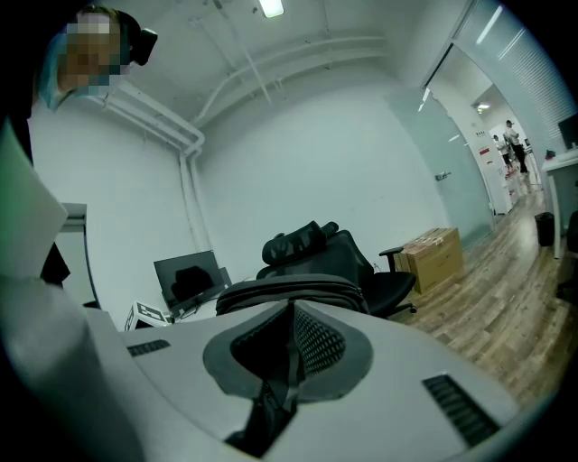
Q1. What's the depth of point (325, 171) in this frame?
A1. I'd estimate 158.8 cm.

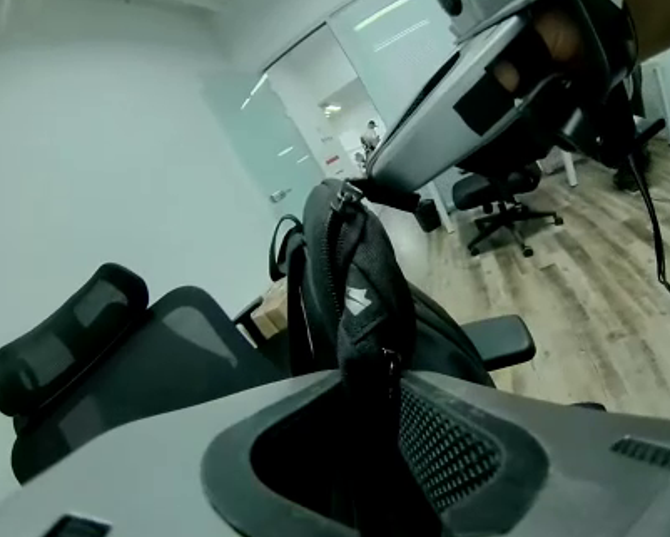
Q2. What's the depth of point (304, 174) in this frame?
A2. I'd estimate 278.0 cm.

